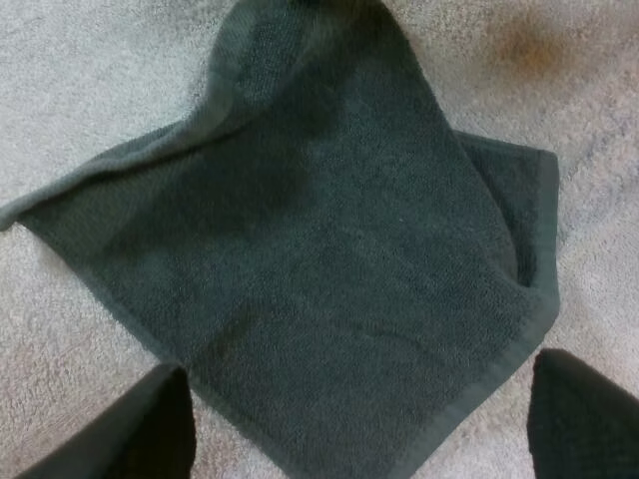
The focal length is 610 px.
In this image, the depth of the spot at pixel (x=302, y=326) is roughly 13 inches.
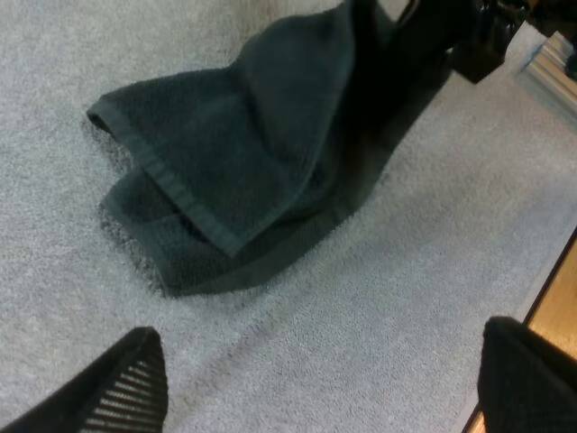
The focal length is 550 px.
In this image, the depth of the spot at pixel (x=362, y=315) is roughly 15 inches.
